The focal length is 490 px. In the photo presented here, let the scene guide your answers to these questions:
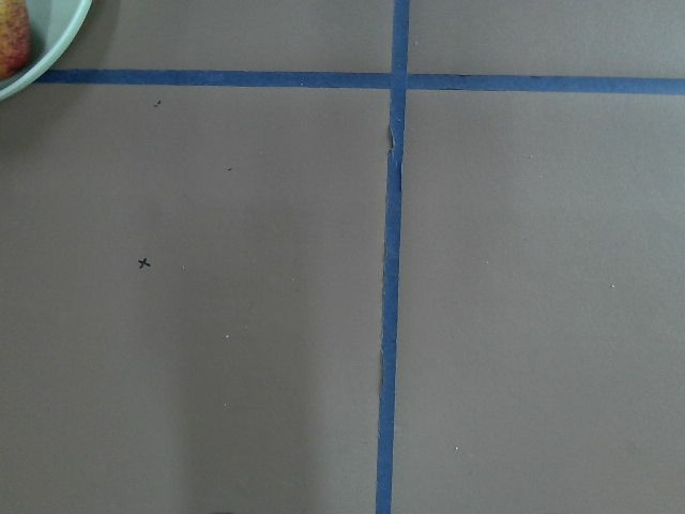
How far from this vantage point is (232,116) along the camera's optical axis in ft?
1.082

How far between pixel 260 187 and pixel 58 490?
0.251 metres

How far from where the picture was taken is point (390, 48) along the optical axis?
1.067ft

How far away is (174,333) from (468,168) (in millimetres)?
225

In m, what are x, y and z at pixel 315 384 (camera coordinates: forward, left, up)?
(0.332, 0.019, -0.087)

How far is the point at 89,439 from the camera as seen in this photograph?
0.338m

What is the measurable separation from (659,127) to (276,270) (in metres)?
0.267

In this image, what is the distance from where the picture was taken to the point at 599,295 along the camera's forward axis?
0.324 m

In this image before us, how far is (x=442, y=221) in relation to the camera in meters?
0.326

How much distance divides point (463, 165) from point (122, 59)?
0.239 m

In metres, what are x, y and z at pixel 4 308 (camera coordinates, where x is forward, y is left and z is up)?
(0.338, 0.232, -0.037)

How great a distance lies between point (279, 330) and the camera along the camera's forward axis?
332 millimetres

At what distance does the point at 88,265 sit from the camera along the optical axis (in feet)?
1.100

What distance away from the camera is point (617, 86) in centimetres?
32.1

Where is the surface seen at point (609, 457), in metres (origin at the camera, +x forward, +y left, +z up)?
(0.326, -0.175, -0.134)

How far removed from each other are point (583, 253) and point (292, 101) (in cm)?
21.6

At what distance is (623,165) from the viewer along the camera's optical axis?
12.67 inches

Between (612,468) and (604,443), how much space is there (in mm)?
17
